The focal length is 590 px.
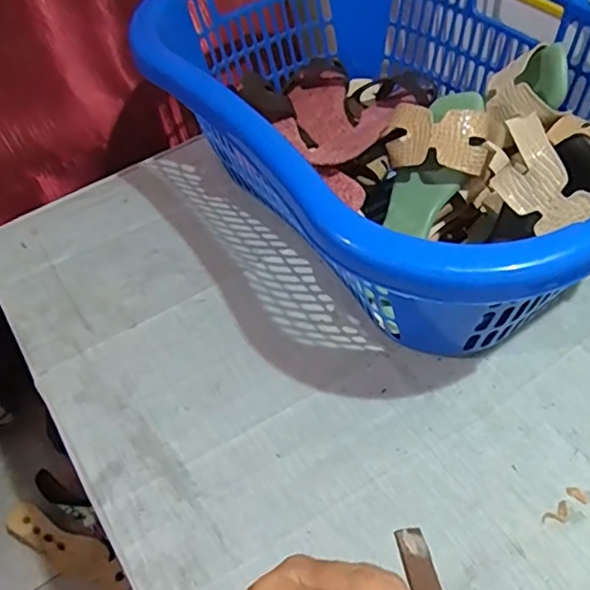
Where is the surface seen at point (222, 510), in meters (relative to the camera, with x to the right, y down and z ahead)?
(-0.065, 0.194, 0.529)

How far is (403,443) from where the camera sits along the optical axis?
1.810 ft

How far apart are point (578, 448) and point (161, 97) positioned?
29.87 inches

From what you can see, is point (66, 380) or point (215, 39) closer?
point (66, 380)

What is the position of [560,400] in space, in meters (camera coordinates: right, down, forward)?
(0.261, 0.104, 0.564)

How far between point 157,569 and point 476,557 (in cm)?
26.8

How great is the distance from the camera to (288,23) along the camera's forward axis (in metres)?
0.83

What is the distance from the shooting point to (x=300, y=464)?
550 mm

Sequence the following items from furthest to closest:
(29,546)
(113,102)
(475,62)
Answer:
(29,546)
(113,102)
(475,62)

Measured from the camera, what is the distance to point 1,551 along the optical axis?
1.29 meters

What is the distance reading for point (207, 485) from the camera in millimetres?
544

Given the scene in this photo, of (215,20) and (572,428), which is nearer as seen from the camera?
(572,428)

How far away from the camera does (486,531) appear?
49.4cm

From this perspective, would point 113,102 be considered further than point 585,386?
Yes

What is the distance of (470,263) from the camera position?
405 millimetres

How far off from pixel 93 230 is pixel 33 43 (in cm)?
33.3

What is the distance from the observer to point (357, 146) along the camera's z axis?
65.5 centimetres

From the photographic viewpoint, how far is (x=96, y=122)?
0.90 metres

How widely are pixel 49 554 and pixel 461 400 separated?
1.05 meters

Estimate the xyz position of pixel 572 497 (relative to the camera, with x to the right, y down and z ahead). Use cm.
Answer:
(24.3, 17.8, 50.4)

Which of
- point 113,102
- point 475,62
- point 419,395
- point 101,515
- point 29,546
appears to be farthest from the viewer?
point 29,546

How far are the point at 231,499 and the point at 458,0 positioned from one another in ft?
2.11

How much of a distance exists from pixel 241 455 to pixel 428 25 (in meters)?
0.60
